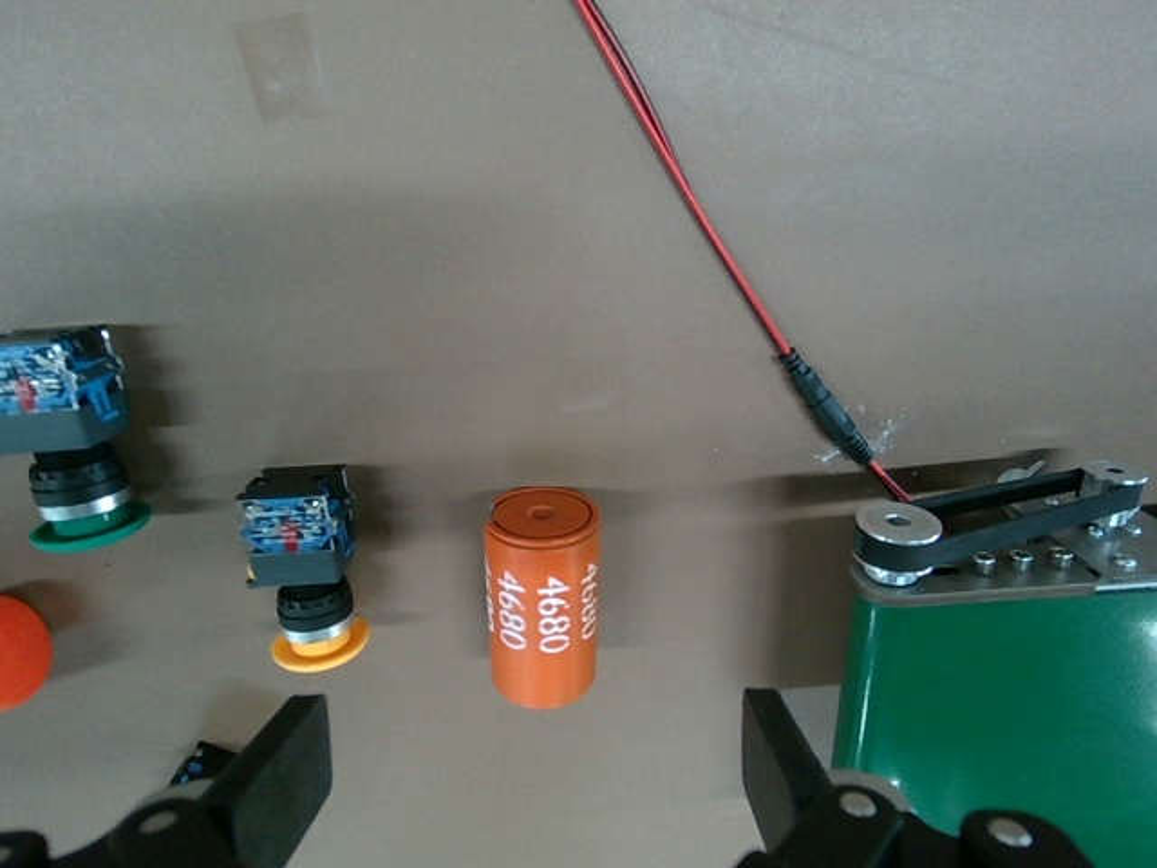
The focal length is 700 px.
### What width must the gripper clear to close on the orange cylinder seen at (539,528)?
Approximately 43 millimetres

